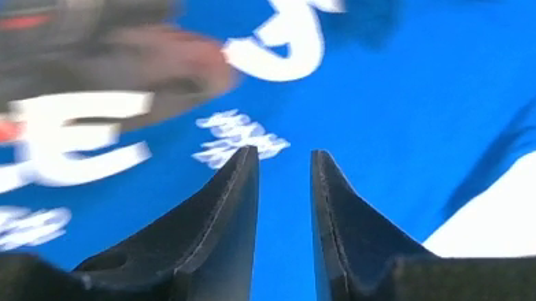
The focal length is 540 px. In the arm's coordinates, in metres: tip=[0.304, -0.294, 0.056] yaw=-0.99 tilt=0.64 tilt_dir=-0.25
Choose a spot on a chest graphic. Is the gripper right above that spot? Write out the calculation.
Chest graphic: at (96, 33)
Spot straight below the gripper: (234, 108)
Offset right in the picture ~ -0.038 m
Offset up in the picture ~ 0.033 m
Picture right, in the arm's axes = (cos(yaw), sin(yaw)) = (cos(-0.99), sin(-0.99)) = (0.549, -0.836)
Picture up, in the arm's axes = (-sin(yaw), cos(yaw)) = (0.836, 0.549)
Move = offset right * picture right + offset up * picture up = -0.038 * (0.549, -0.836) + 0.033 * (0.836, 0.549) = (0.007, 0.050) m
Target = tip + move = (0.304, -0.294) + (0.007, 0.050) = (0.311, -0.244) m
Length of the move = sqrt(0.007**2 + 0.050**2) = 0.050 m
Lined up (within 0.02 m)? 0.050 >= 0.02, so no
